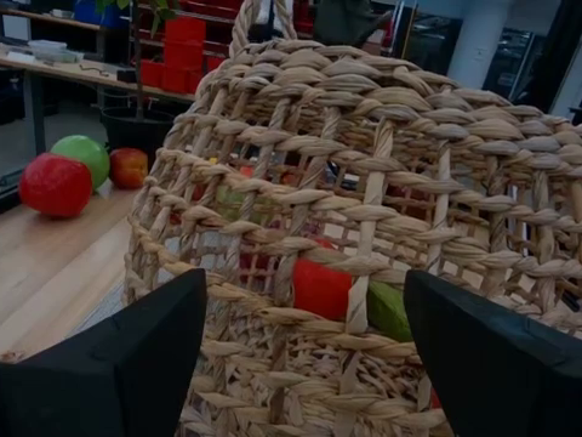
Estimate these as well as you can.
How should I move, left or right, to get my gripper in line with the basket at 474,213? Right
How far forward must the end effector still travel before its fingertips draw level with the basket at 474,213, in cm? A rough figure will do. 5 cm
